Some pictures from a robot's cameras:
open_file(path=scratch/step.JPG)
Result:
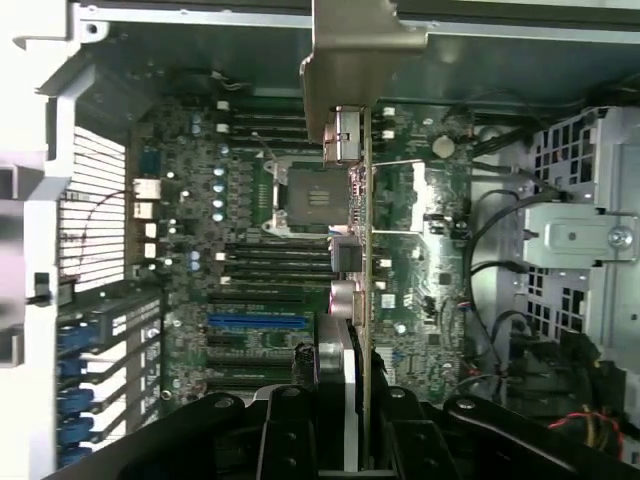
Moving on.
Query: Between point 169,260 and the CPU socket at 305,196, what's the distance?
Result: approx. 0.137 metres
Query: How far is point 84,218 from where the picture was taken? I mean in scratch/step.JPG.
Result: approx. 0.263 metres
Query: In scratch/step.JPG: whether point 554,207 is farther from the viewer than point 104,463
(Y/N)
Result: Y
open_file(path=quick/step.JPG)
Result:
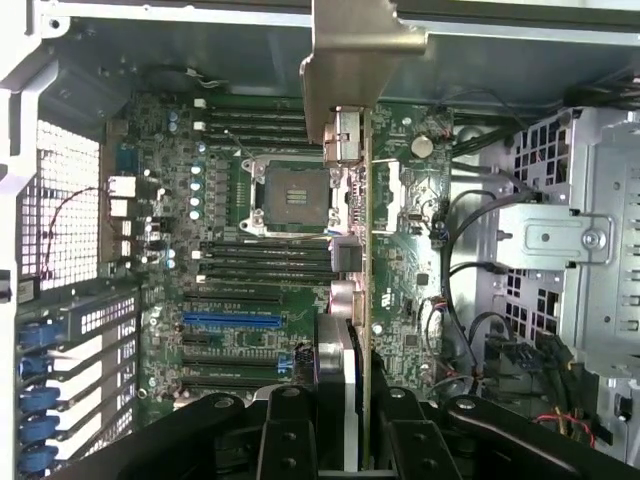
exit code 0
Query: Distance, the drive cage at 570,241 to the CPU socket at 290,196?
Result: approx. 0.229 metres
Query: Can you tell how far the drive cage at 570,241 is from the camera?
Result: approx. 0.289 metres
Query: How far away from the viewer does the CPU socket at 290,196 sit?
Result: approx. 0.362 metres
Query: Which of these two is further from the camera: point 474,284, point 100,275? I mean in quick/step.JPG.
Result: point 474,284
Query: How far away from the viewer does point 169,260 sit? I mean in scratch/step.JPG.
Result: approx. 0.358 metres
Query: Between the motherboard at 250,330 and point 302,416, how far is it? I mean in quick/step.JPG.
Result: approx. 0.285 metres
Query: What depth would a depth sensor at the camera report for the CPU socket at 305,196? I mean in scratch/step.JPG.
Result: approx. 0.364 metres
